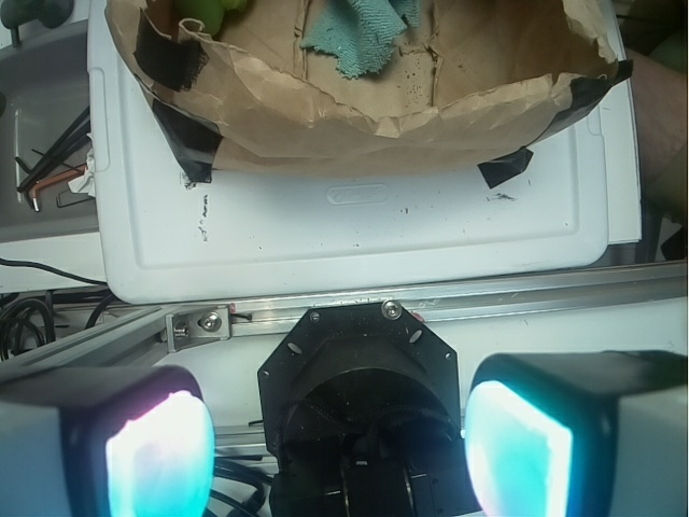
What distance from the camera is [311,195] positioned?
284 millimetres

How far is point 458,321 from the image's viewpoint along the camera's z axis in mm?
286

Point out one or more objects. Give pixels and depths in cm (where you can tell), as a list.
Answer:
- white tray (355,232)
- metal rail (431,307): 28.5 cm
- paper bag (355,119)

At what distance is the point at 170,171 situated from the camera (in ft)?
0.935
